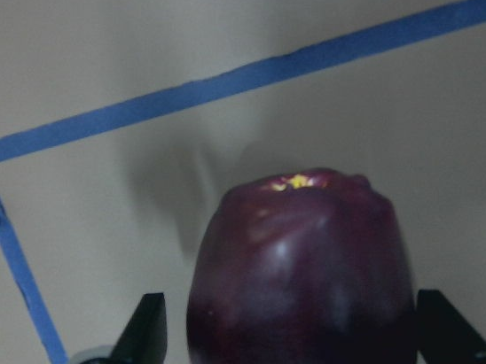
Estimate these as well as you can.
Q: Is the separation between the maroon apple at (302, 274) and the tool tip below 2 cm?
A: No.
